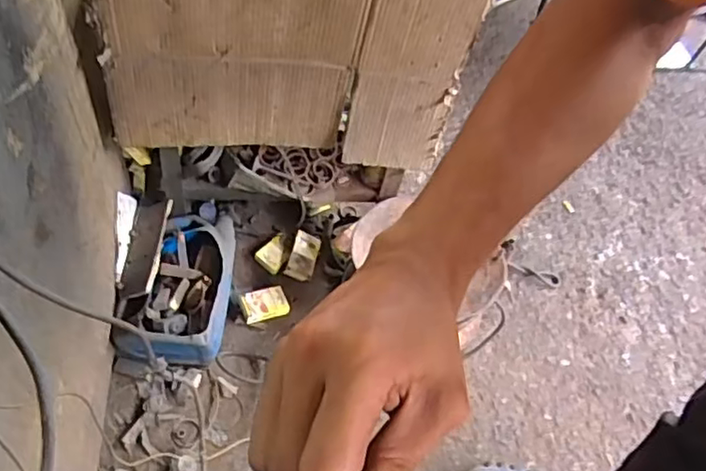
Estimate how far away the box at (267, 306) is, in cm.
129.8
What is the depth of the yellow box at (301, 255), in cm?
134.2
